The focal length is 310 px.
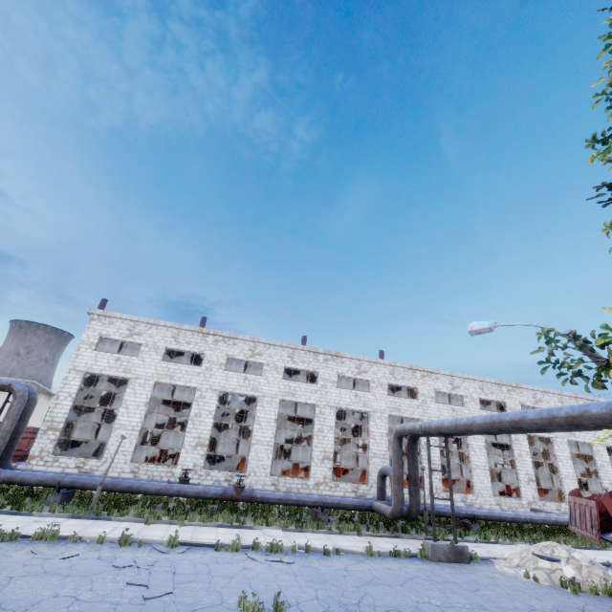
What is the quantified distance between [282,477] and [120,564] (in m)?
13.7

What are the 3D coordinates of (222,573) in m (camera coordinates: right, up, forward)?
(-2.47, -7.87, 9.02)

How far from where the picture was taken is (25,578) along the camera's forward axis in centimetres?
748

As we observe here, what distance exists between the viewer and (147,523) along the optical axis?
13.1 metres

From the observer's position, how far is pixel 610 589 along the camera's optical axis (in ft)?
34.0

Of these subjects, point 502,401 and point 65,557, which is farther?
point 502,401

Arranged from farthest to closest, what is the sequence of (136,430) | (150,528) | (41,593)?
(136,430) → (150,528) → (41,593)

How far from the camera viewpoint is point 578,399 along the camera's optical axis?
3044 centimetres

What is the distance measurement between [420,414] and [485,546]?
1033 cm

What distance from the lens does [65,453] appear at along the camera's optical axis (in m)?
22.1

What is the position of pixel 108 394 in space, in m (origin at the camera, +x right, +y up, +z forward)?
(-17.90, -8.02, 27.73)

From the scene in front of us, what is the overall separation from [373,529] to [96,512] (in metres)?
13.2

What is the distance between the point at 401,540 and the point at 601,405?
12.0m

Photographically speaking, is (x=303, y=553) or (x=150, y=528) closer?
(x=303, y=553)

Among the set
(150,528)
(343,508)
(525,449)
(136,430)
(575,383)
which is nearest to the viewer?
(575,383)

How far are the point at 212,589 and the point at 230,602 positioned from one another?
865mm

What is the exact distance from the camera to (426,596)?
8969 mm

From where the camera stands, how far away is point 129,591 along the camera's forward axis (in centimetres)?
739

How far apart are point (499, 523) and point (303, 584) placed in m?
19.7

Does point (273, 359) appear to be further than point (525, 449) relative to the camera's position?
No

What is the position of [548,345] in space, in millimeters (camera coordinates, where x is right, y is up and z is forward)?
(3088, -506, 3898)

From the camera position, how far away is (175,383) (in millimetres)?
21891

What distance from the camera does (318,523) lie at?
15273mm
